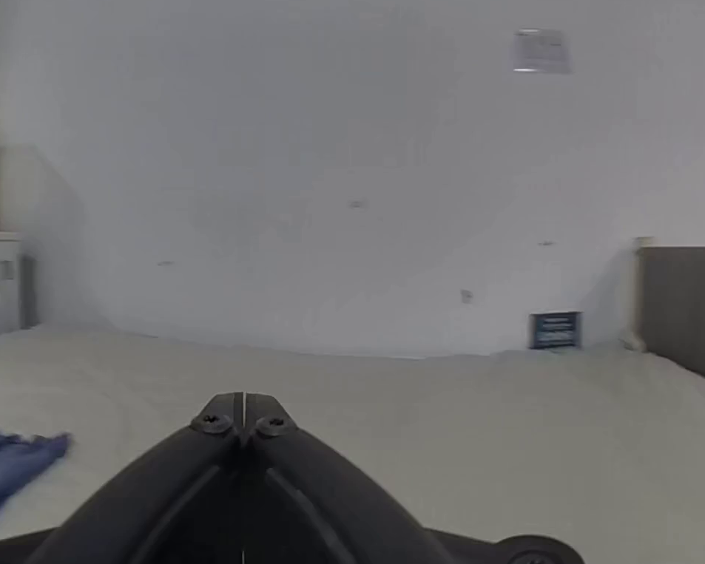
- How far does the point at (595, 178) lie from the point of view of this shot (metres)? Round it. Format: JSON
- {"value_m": 1.25}
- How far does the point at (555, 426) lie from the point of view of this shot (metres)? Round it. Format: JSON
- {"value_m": 0.72}
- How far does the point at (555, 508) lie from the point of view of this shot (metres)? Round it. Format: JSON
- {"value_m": 0.48}
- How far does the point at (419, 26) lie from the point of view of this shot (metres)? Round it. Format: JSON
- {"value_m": 1.22}
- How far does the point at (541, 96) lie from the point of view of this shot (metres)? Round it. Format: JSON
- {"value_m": 1.23}
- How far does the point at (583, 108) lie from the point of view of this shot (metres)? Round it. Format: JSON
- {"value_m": 1.23}
